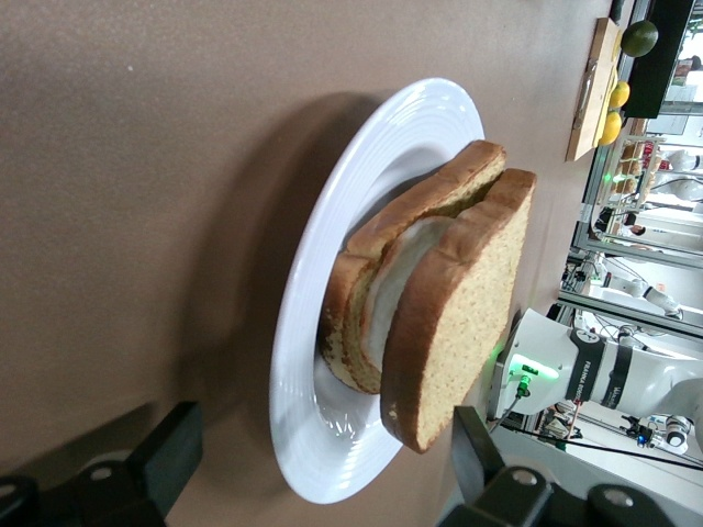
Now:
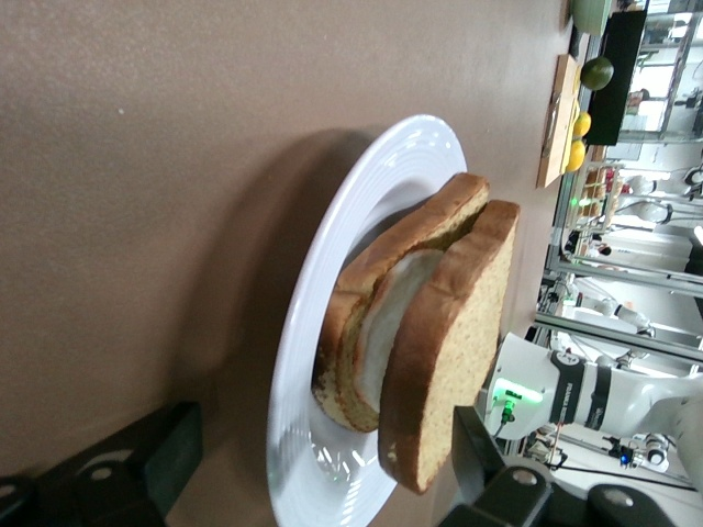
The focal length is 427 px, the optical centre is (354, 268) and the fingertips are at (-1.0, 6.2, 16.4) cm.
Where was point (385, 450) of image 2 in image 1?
[386, 409]
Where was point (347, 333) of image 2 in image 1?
[354, 296]
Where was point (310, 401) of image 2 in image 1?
[314, 368]
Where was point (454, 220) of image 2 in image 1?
[467, 187]
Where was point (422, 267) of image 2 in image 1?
[432, 233]
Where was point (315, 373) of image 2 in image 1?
[321, 338]
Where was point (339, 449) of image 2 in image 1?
[346, 410]
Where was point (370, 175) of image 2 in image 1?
[378, 138]
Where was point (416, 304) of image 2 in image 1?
[421, 268]
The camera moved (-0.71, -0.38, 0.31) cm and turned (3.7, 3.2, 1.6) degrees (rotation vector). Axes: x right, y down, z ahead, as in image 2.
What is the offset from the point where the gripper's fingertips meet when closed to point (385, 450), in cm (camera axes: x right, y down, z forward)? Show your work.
Same point in image 1: (386, 409)
Lens distortion: small
With the camera's turn undone = (386, 409) rotated by (-3.7, -3.2, -1.6) degrees = (367, 439)
Parallax in x = 367 - 385 = -18 px
Pixels from centre = 367 - 354 = 13 px
Depth = (focal length · move right - pixels from centre · move ahead) / parallax = (427 · (-0.71) - 13 · 0.31) / (-18) = (-303.17 - 4.03) / (-18) = -307.2 / (-18) = 17.1 cm
Right of the camera = (x - centre x) · depth / focal length = (385 - 354) · 17.1 / 427 = 1.2 cm
Down from the camera = (y - centre y) · depth / focal length = (450 - 268) · 17.1 / 427 = 7.3 cm
Offset = (right, down, depth) - fingertips = (1.2, 7.3, 17.1) - (-1.0, 6.2, 16.4) = (2.2, 1.1, 0.7) cm
If I closed now, would that point be between the fingertips? maybe
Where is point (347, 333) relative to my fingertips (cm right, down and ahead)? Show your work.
Same point in image 1: (354, 296)
Lens distortion: small
With the camera's turn undone = (354, 296) rotated by (-3.7, -3.2, -1.6) degrees = (331, 324)
Parallax in x = 331 - 347 = -16 px
Pixels from centre = 331 - 354 = -23 px
Depth = (focal length · move right - pixels from centre · move ahead) / parallax = (427 · (-0.71) - (-23) · 0.31) / (-16) = (-303.17 - (-7.13)) / (-16) = -296.04 / (-16) = 18.5 cm
Right of the camera = (x - centre x) · depth / focal length = (347 - 354) · 18.5 / 427 = -0.3 cm
Down from the camera = (y - centre y) · depth / focal length = (333 - 268) · 18.5 / 427 = 2.8 cm
Offset = (right, down, depth) - fingertips = (-0.3, 2.8, 18.5) - (-1.0, 6.2, 16.4) = (0.7, -3.4, 2.1) cm
If I closed now, would that point be between the fingertips? no
